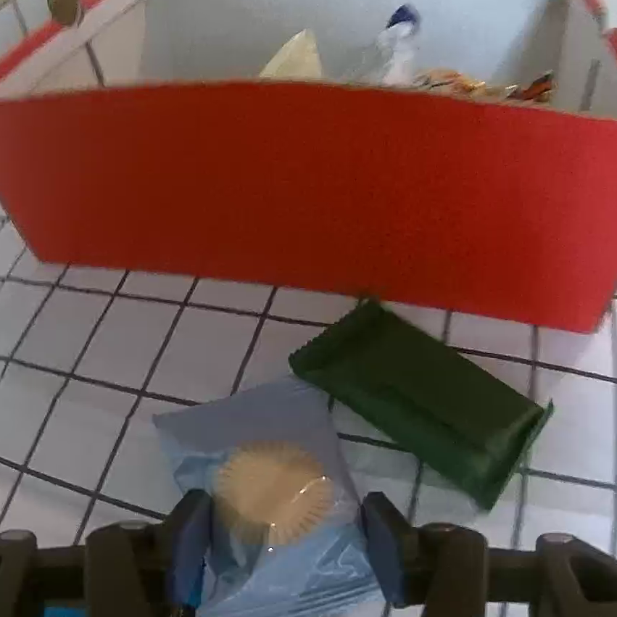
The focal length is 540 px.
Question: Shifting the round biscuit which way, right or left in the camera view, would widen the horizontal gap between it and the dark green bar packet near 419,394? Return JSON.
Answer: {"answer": "left"}

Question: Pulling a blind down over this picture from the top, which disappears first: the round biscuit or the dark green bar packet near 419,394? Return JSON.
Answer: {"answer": "the dark green bar packet"}

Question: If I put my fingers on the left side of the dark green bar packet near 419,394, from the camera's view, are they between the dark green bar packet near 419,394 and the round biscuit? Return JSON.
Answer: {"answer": "yes"}

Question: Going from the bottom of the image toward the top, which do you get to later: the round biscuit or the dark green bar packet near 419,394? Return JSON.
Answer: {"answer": "the dark green bar packet"}

